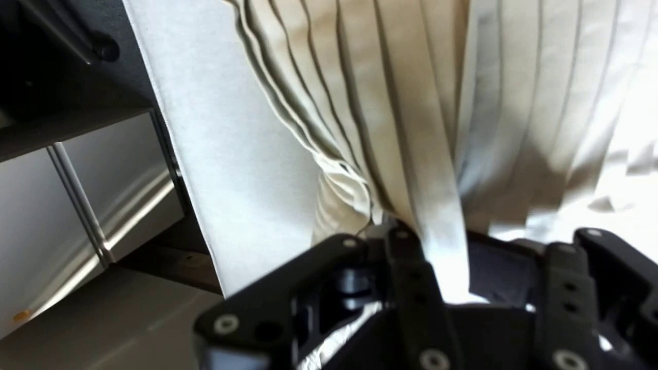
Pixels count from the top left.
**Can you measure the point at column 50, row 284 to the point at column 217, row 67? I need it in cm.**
89.4

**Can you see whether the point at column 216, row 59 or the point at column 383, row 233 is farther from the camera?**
point at column 216, row 59

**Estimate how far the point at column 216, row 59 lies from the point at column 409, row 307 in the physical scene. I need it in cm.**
33.5

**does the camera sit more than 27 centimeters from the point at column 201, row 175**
Yes.

